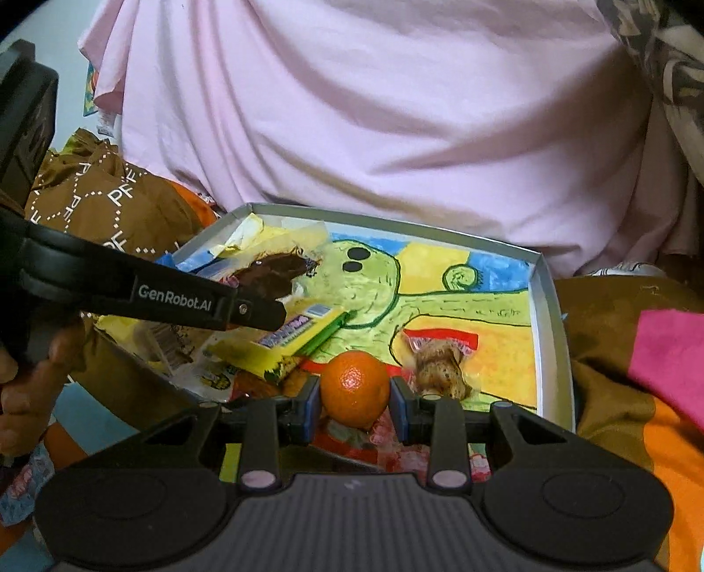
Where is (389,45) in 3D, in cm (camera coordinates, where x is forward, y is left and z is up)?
(27.8, -3.9, 29.1)

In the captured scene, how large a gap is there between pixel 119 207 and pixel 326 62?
282mm

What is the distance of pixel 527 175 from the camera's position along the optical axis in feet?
0.939

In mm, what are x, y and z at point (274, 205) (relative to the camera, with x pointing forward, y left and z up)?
(367, 95, 119)

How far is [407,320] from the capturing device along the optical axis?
25.8 cm

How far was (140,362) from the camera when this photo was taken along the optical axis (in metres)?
0.180

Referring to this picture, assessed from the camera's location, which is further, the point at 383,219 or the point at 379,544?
the point at 383,219

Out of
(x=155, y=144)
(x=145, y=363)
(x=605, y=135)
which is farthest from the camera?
(x=155, y=144)

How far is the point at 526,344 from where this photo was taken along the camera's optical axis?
233 mm

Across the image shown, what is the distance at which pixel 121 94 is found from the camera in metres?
0.393

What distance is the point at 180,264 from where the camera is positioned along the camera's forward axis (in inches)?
11.47

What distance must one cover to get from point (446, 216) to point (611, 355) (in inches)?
8.12

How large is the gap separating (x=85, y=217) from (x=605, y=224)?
0.553 meters

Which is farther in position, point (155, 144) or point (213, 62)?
point (155, 144)

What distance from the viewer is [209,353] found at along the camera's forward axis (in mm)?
193

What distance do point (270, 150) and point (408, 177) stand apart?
16.2 centimetres

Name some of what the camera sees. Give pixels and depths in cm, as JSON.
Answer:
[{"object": "small orange", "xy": [354, 387], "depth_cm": 12.7}]

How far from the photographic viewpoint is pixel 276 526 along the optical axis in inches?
1.68
